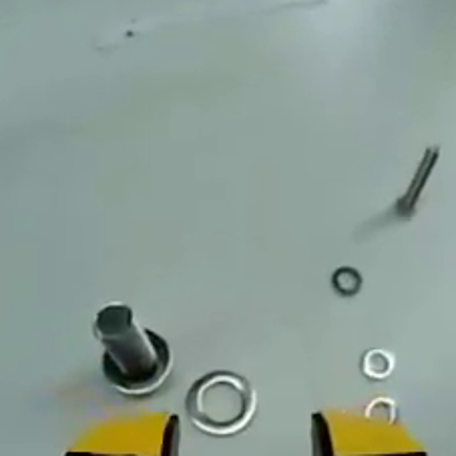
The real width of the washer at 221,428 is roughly four centimetres.
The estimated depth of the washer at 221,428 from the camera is twenty centimetres.
